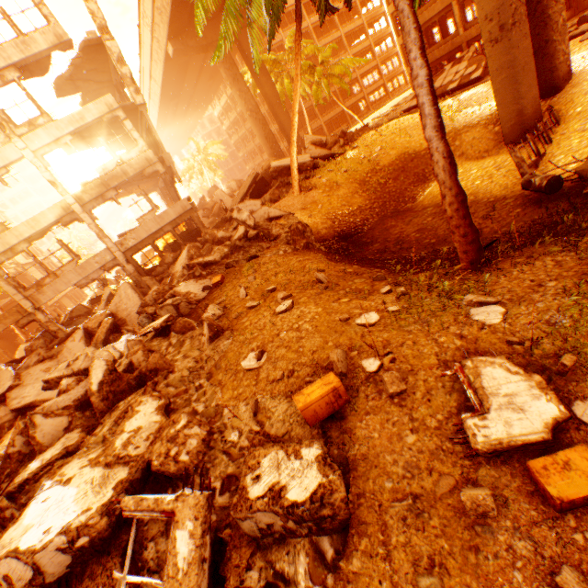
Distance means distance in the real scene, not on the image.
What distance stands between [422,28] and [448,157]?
30.2 meters

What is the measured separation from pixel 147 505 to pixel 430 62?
119 feet

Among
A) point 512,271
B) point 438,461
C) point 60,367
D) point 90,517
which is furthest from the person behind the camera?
point 60,367

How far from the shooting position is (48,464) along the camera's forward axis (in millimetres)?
5453

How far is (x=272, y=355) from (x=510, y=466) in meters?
4.10

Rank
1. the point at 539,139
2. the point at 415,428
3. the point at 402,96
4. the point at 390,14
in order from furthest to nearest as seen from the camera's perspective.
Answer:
1. the point at 402,96
2. the point at 390,14
3. the point at 539,139
4. the point at 415,428

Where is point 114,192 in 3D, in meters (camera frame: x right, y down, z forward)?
(-9.92, -5.61, 16.23)

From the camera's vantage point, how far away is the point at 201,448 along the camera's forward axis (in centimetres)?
490

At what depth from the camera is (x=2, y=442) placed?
11617 millimetres

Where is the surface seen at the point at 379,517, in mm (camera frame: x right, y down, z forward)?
(944, 2460, 3232)

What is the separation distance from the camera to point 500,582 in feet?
8.20

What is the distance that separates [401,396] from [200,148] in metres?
54.2

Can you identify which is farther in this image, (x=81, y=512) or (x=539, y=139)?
(x=539, y=139)

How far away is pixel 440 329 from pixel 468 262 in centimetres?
234

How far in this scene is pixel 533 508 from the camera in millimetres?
2717

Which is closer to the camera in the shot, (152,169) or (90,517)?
(90,517)

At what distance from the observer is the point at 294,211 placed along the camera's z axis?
53.3 ft

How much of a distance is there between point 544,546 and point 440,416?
137 centimetres

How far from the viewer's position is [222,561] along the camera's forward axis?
3.69 metres

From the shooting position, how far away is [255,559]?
3506 mm

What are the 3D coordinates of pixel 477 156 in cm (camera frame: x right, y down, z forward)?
(977, -732, 1566)

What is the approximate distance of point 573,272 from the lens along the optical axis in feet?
15.0

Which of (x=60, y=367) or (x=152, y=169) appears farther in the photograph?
(x=152, y=169)
